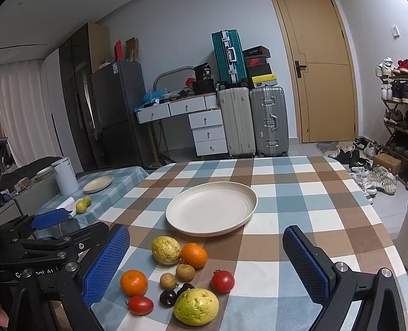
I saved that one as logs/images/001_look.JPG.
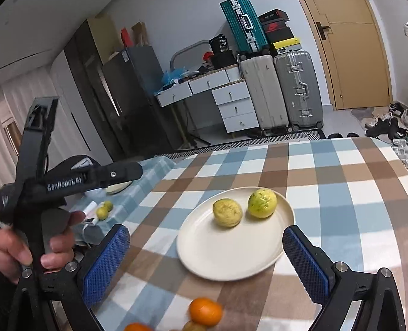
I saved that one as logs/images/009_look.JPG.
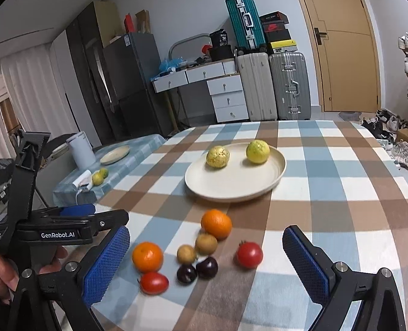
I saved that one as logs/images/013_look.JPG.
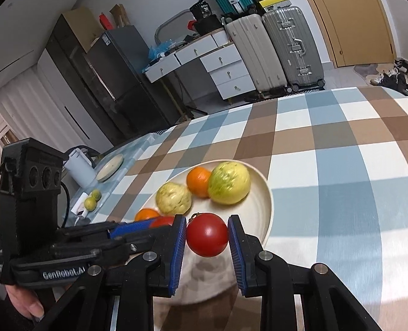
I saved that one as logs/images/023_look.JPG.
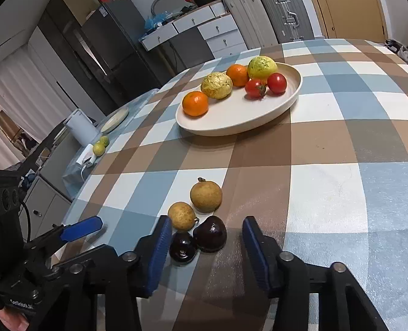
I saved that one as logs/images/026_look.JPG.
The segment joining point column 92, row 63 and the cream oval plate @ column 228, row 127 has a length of 9 feet.
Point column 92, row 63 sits 6 feet from the camera.
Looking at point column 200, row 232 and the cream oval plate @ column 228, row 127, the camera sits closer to point column 200, row 232.
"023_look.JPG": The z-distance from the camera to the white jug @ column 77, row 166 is 3 feet.
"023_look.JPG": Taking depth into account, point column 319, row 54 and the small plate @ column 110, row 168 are 7 feet apart.
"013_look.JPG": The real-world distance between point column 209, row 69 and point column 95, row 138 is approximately 7 feet.
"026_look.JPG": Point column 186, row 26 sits 5 feet from the camera.
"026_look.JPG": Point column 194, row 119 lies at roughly 1 foot from the camera.
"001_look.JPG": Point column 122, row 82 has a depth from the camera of 6 feet.
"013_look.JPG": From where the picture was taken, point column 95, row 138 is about 9 feet away.
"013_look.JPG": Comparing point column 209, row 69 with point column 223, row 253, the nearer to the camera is point column 223, row 253.
